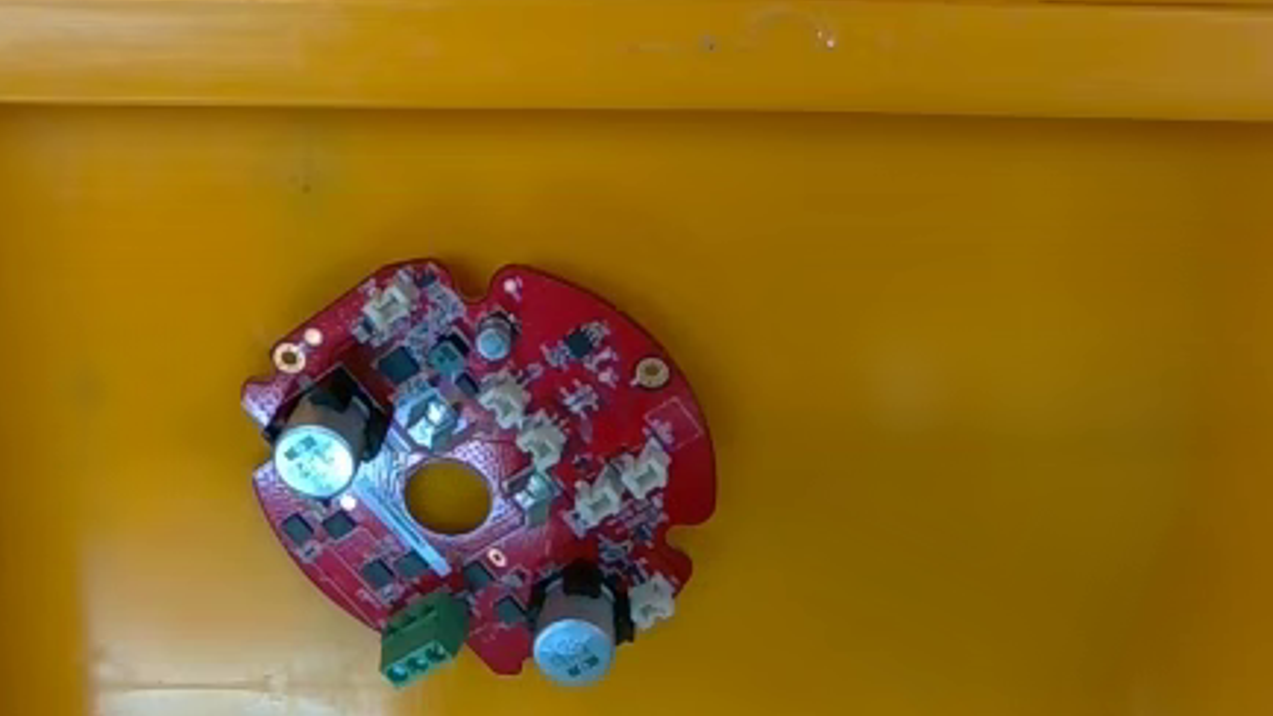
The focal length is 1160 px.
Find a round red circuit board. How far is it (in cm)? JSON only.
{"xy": [482, 465], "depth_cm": 22.6}
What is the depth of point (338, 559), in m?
0.239
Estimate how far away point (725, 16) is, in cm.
14.9
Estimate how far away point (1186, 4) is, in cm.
15.0
